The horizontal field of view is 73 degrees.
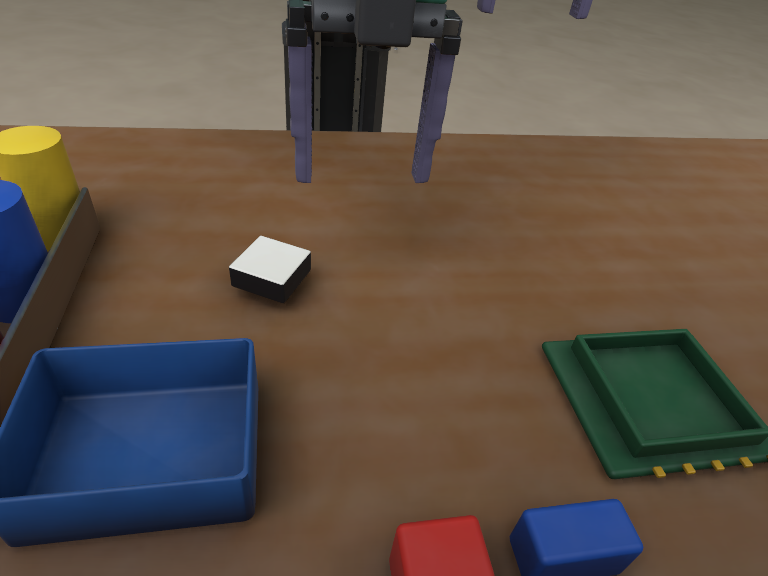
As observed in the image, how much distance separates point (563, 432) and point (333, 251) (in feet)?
0.851

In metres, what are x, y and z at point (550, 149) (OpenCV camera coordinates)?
(0.231, -0.192, 0.717)

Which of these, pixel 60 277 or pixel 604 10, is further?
pixel 604 10

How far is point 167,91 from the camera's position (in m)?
2.829

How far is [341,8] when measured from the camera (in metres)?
0.306

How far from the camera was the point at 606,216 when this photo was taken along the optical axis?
0.595 m

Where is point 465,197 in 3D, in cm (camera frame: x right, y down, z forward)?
(9.4, -10.5, 59.7)

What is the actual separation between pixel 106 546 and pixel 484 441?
234 mm

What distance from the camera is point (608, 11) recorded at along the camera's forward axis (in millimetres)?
5402

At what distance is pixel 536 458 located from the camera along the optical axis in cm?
34.7

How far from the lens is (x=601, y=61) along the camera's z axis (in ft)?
13.172

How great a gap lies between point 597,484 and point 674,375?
0.416 feet

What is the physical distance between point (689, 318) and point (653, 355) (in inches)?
3.28

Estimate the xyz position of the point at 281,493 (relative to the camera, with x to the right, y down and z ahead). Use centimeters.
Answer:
(-6.2, 12.4, 31.3)

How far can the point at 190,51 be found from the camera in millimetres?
3337

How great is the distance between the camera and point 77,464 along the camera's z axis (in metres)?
0.311

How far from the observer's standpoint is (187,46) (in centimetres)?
340.3

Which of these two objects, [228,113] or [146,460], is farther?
[228,113]

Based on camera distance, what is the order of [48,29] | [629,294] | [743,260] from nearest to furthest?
[629,294], [743,260], [48,29]

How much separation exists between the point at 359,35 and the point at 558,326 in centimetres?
28.6

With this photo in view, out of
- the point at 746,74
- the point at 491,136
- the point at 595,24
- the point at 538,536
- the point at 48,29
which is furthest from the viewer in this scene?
the point at 595,24

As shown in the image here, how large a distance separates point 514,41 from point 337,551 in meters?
4.608

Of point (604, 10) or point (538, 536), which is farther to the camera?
point (604, 10)
